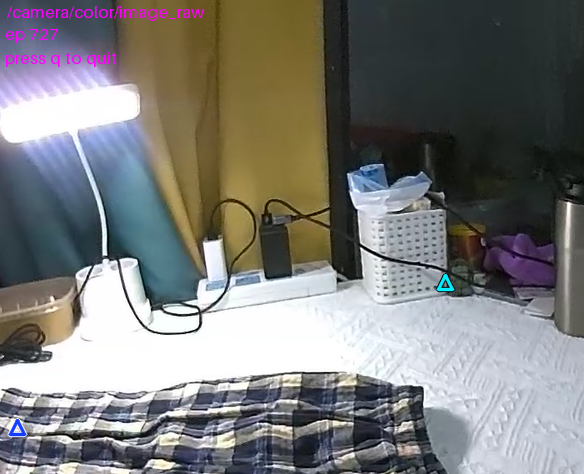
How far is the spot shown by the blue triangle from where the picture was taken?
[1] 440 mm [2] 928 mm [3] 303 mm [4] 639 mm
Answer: 1
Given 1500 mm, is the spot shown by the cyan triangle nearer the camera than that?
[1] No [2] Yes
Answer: 2
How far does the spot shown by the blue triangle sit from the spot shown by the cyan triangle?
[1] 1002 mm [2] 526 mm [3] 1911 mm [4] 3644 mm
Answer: 2
